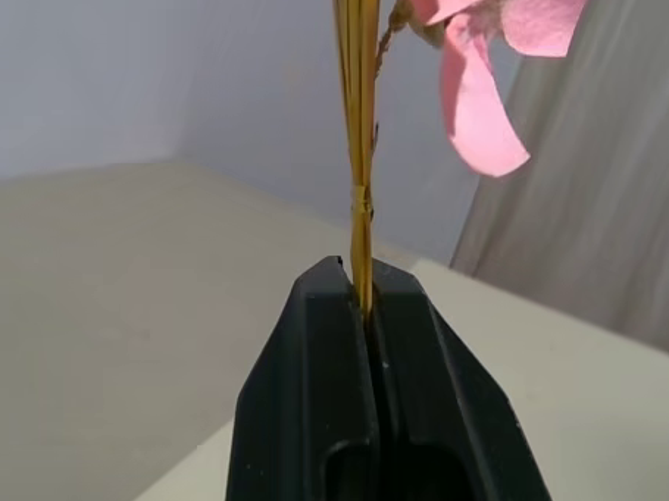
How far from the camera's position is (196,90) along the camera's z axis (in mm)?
817

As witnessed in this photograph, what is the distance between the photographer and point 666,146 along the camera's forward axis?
1298mm

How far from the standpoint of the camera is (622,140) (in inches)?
52.19

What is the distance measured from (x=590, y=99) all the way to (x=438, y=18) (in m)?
1.39

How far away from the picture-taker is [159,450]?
298mm

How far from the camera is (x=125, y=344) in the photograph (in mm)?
373

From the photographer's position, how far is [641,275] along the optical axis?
1391 millimetres

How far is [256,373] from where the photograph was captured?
69mm

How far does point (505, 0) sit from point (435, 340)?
5.5cm

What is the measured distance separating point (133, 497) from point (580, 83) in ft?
4.36

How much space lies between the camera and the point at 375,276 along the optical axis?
0.08 metres

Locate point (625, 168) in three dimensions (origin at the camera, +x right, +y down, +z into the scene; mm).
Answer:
(652, -186, 1340)

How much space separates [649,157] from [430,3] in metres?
1.42

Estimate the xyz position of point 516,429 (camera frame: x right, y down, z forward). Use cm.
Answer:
(2.0, 2.0, 6.6)

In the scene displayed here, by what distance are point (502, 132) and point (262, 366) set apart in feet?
0.17

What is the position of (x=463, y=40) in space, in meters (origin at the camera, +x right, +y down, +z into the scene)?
(0.020, -0.032, 0.089)

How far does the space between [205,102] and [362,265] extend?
2.673 feet

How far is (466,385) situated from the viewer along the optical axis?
6.7 cm
